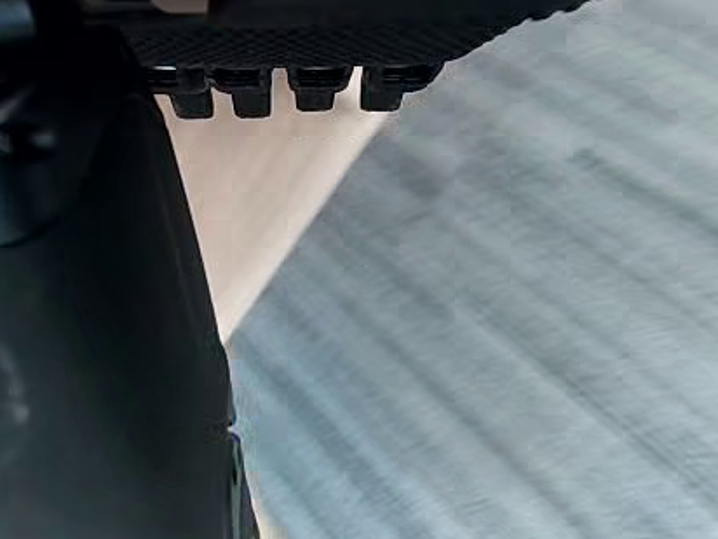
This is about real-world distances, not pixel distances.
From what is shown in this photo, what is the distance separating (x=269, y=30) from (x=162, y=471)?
0.059m

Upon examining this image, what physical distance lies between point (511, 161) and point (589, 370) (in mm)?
238

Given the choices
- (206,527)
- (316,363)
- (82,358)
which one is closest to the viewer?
(82,358)

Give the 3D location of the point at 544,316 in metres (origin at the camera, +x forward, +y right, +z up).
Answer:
(0.606, 0.198, -0.049)

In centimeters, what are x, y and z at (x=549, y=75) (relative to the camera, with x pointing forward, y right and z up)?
(60.7, 21.3, 21.9)

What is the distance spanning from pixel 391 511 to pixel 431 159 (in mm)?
430

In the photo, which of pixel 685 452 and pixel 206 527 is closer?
pixel 206 527

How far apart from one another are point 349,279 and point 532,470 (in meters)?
0.293

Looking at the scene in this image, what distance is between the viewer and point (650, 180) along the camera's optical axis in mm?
568

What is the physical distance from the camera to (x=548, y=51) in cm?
60.8

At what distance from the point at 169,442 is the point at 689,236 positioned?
0.598 metres

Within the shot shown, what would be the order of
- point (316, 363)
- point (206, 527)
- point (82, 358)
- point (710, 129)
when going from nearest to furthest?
point (82, 358)
point (206, 527)
point (710, 129)
point (316, 363)

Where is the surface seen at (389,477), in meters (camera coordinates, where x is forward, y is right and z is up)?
(0.674, 0.034, -0.250)

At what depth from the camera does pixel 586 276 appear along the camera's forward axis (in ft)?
1.937

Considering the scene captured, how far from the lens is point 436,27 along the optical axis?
69mm

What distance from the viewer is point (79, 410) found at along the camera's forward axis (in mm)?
58

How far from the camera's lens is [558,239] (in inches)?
23.71

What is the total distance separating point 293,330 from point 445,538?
0.989 ft

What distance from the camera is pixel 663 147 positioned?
0.565 m

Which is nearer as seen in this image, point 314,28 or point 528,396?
point 314,28

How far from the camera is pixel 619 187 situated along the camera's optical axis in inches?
22.84

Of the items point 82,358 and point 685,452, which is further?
point 685,452

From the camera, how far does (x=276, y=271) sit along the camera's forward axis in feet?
2.320
